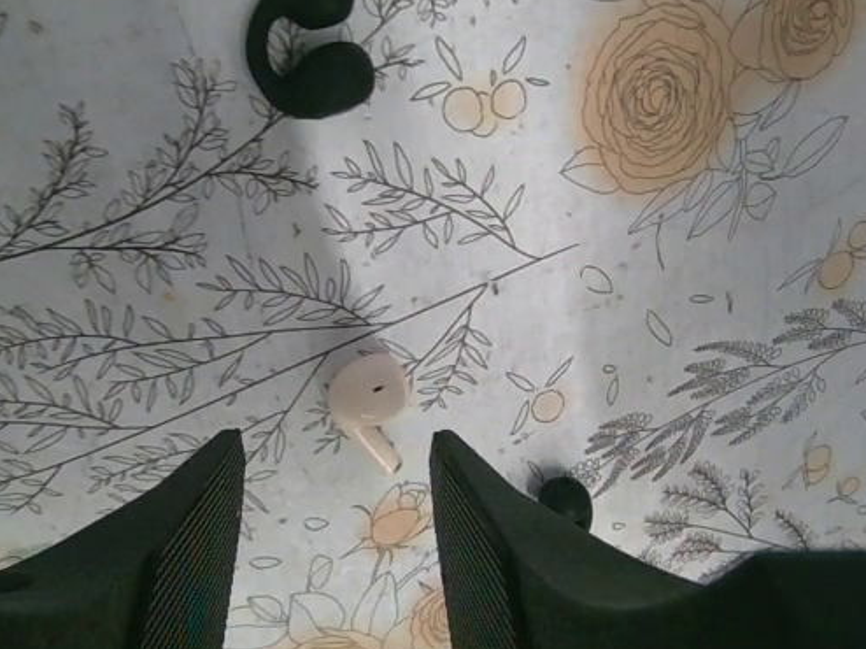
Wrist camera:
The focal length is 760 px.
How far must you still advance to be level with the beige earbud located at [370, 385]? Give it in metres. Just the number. 0.022
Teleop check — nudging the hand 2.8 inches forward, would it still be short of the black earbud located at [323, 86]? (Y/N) N
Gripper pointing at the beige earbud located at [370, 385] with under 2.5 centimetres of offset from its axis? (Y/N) Y
